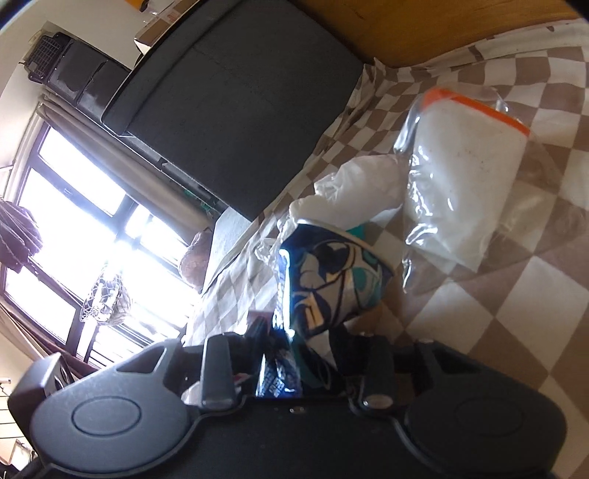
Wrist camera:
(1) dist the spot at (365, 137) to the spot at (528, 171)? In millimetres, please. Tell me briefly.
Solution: The distance from the spot at (365, 137) to the spot at (528, 171) is 260 millimetres.
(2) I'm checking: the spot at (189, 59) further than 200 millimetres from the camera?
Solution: yep
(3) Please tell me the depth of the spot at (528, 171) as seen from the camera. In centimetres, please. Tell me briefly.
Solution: From the viewpoint of this photo, the spot at (528, 171) is 11.5 centimetres away.
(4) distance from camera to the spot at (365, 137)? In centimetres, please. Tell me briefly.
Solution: Relative to the camera, the spot at (365, 137) sits at a depth of 34.5 centimetres.
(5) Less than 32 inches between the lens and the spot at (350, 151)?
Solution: yep
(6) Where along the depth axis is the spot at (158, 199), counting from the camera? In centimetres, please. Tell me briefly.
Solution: Looking through the camera, the spot at (158, 199) is about 157.9 centimetres away.
